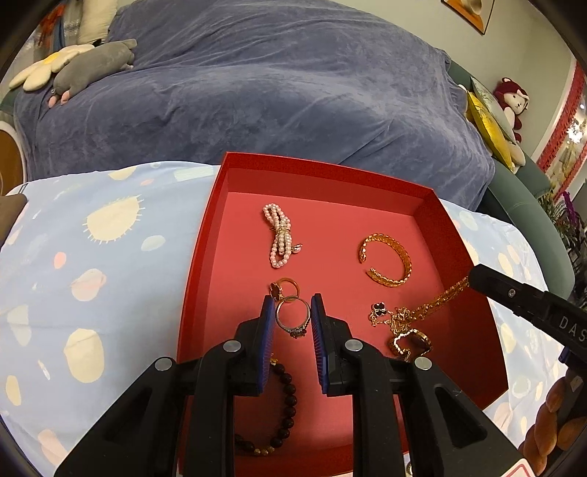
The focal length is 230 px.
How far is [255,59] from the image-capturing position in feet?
2.229

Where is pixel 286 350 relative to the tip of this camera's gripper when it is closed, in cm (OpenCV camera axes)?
(-0.6, 3.8, 1.8)

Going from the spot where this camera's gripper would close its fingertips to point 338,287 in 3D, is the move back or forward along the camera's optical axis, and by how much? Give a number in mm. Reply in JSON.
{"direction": "forward", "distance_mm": 59}

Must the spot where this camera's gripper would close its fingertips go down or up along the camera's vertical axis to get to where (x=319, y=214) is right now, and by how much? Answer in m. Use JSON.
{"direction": "up", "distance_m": 0.068}

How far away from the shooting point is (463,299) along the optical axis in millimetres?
178

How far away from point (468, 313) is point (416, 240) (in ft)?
0.359

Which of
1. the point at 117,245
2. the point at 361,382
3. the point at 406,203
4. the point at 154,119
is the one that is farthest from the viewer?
the point at 154,119

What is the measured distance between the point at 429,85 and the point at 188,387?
1442mm

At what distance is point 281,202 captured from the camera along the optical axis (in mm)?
235

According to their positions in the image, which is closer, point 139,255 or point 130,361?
point 130,361

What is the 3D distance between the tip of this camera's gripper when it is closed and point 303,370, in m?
0.053

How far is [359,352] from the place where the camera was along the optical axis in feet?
0.241

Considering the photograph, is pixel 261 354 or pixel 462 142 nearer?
pixel 261 354

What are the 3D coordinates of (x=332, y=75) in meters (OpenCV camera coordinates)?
(0.154, -0.709, 0.738)

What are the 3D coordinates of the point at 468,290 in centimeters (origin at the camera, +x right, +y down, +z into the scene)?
(17.1, 4.2, 17.3)

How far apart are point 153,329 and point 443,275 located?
27.7cm

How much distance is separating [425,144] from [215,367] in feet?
2.948

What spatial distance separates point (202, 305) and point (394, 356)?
0.504 ft

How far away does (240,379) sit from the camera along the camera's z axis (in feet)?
0.220

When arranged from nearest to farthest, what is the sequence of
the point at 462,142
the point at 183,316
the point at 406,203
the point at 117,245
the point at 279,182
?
the point at 183,316 → the point at 117,245 → the point at 279,182 → the point at 406,203 → the point at 462,142

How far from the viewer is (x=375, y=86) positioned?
77.2cm

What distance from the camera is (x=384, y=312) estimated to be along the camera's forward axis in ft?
0.589

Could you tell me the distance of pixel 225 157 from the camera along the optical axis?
0.187 metres

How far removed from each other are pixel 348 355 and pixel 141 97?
30.88 inches

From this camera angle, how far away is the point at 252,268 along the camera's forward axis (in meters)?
0.183

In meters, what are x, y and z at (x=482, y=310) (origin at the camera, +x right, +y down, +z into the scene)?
(0.174, 0.059, 0.152)

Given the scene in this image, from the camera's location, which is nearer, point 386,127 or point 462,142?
point 386,127
